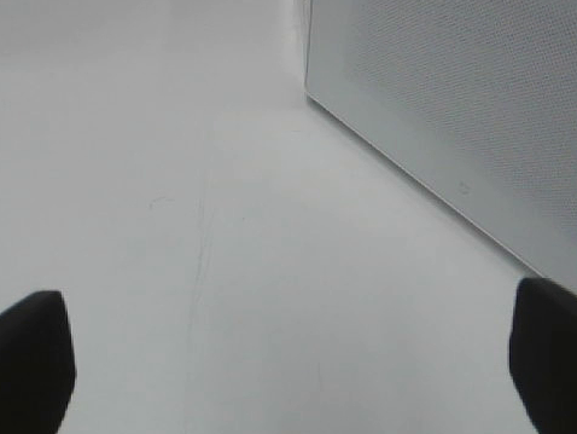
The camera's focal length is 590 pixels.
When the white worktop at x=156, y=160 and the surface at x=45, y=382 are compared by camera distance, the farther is the white worktop at x=156, y=160.
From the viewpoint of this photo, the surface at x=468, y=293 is 415 millimeters away.
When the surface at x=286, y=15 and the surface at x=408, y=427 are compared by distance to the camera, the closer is the surface at x=408, y=427.
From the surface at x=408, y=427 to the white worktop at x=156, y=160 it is 279 millimeters.
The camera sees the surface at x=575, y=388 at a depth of 100 millimeters.
